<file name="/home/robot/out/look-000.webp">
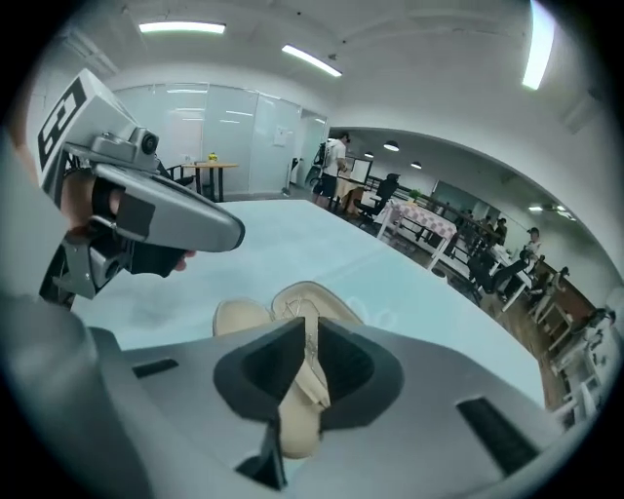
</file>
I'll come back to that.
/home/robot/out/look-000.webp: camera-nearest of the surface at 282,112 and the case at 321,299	case at 321,299
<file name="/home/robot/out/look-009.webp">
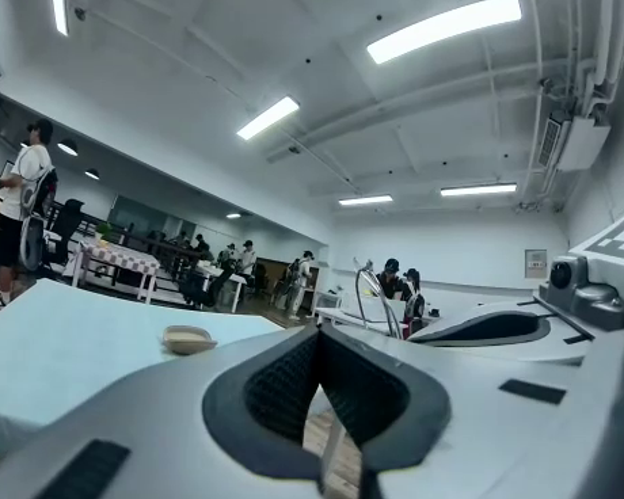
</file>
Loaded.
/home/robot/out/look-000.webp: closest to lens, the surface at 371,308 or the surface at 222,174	surface at 371,308
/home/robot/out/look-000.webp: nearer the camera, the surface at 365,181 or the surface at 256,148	surface at 365,181
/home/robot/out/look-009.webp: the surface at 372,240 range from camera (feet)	17
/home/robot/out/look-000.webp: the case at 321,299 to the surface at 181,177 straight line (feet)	11
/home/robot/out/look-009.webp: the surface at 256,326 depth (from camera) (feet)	4
